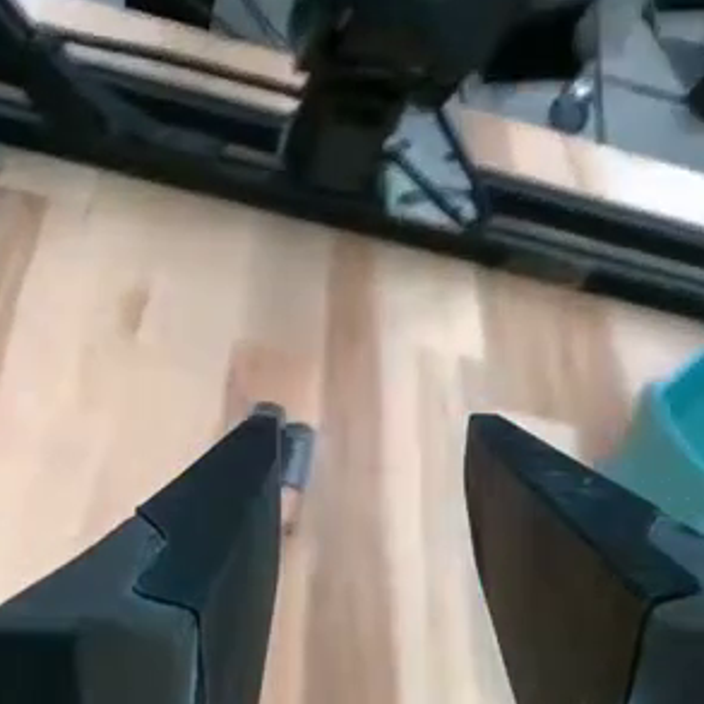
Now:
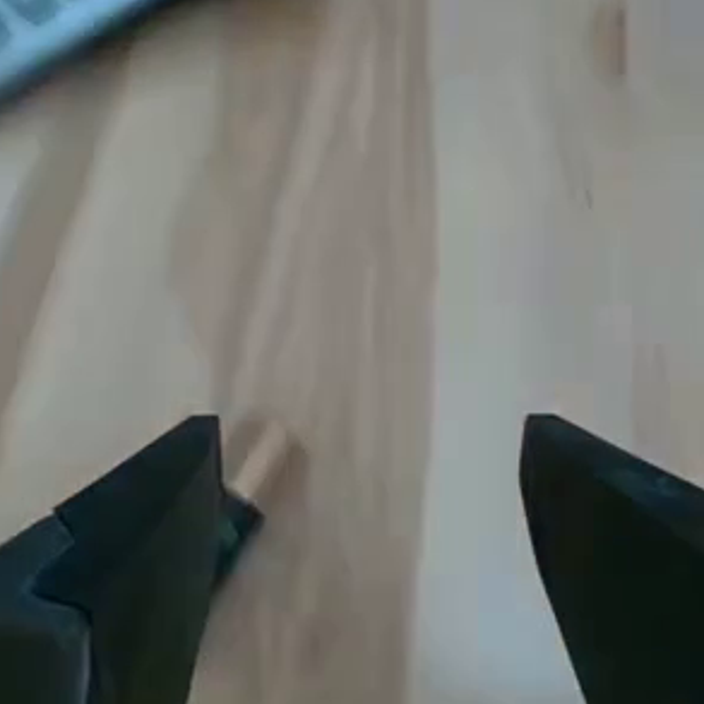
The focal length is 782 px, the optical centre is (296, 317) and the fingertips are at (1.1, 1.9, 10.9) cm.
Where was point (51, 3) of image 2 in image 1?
out of view
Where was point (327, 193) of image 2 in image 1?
out of view
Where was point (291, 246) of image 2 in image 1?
out of view
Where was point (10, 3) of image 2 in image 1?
out of view
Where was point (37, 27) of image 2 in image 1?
out of view
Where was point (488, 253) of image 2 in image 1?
[19, 429]
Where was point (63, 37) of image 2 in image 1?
out of view
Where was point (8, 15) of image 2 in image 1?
out of view
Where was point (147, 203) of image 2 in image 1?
out of view
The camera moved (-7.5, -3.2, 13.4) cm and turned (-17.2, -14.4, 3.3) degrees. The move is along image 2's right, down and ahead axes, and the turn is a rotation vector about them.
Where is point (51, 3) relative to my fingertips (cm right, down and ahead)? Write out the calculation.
Same point in image 1: out of view, so can't triangulate
Depth ≈ 19.5 cm
Right of the camera = (x - centre x) · depth / focal length = (51 - 296) · 19.5 / 782 = -6.1 cm
Down from the camera = (y - centre y) · depth / focal length = (3 - 317) · 19.5 / 782 = -7.8 cm
From the fingertips = (right, down, depth) - fingertips = (-6.1, -7.8, 19.5) - (1.1, 1.9, 10.9) = (-7.2, -9.7, 8.6) cm
Between the fingers? no
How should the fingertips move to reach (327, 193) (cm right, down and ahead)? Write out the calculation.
Same point in image 1: out of view, so can't triangulate
Depth ≈ 19.3 cm
Right of the camera = (x - centre x) · depth / focal length = (327 - 296) · 19.3 / 782 = 0.8 cm
Down from the camera = (y - centre y) · depth / focal length = (193 - 317) · 19.3 / 782 = -3.1 cm
From the fingertips = (right, down, depth) - fingertips = (0.8, -3.1, 19.3) - (1.1, 1.9, 10.9) = (-0.3, -5.0, 8.4) cm
Between the fingers? no
